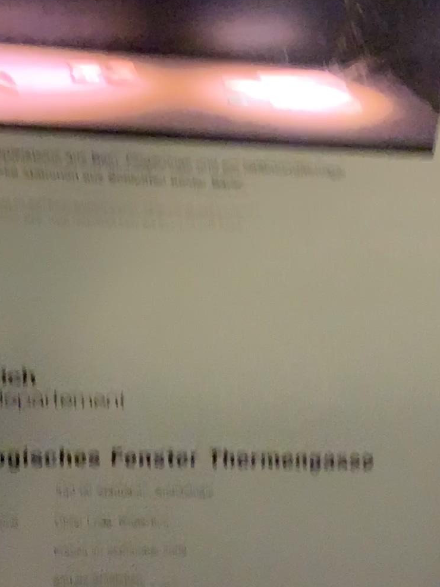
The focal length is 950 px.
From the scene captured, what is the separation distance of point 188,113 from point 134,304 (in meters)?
0.13

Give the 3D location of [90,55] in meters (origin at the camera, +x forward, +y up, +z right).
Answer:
(0.72, 0.18, -0.10)

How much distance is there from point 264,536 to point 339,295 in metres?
0.19

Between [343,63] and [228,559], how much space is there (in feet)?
1.26

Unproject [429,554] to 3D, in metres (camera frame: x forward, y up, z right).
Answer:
(0.68, -0.19, 0.15)

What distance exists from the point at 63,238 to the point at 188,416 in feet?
0.47

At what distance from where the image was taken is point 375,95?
71 centimetres

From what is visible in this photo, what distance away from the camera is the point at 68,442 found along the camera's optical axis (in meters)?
0.62

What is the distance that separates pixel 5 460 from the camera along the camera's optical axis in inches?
24.4

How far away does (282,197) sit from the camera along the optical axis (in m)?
0.56

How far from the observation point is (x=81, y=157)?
1.77 feet

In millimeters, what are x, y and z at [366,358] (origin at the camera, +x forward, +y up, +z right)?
(608, -42, 94)

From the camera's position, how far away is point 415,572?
690 mm

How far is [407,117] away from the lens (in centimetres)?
63

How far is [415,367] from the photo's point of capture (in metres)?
0.61

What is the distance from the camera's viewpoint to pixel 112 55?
73 centimetres
